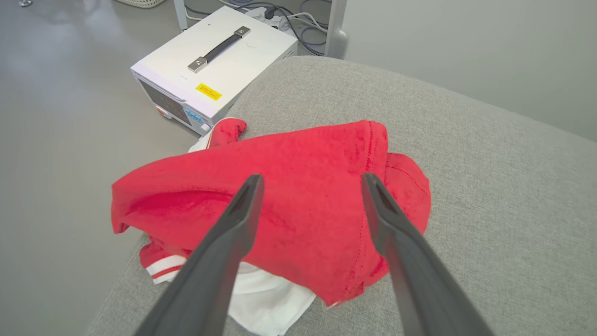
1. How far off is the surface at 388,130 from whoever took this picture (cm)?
roughly 27.1 cm
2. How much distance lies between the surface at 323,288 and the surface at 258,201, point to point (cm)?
roughly 9.1 cm
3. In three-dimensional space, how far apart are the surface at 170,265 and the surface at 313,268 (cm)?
roughly 11.4 cm
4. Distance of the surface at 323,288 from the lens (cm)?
roughly 15.3 cm
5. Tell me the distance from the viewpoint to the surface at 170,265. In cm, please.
roughly 18.9 cm
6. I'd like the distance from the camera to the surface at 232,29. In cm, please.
roughly 64.2 cm
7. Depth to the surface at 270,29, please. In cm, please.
roughly 65.4 cm
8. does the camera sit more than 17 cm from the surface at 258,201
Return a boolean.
false
